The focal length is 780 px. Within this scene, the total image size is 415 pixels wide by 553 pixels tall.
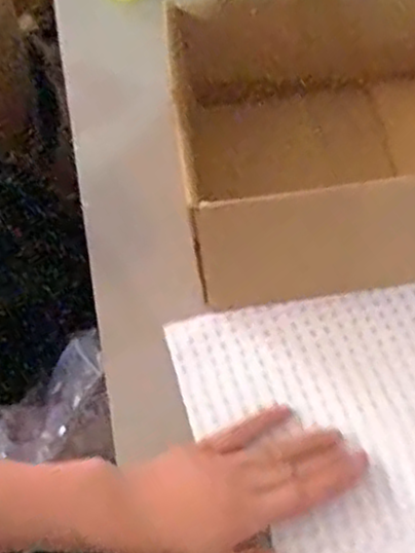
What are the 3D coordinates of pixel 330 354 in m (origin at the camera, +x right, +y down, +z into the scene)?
(0.096, 0.061, 0.603)

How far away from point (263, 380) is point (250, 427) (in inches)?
1.75

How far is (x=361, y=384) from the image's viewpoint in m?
0.59

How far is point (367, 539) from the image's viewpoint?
520mm

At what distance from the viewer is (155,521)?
496mm

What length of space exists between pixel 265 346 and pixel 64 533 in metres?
0.21

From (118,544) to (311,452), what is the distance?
152 millimetres

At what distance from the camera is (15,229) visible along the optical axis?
2.126ft

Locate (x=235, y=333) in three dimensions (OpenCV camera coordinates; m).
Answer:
(0.023, 0.046, 0.621)

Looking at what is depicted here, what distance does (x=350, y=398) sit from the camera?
22.85 inches

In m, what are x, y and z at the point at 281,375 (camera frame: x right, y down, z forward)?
(0.058, 0.077, 0.597)

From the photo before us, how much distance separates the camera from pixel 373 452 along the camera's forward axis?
556mm

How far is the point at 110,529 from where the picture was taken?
1.604 feet

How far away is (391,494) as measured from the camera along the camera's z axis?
537mm

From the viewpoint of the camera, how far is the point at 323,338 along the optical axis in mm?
609

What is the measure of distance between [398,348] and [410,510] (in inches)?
4.95
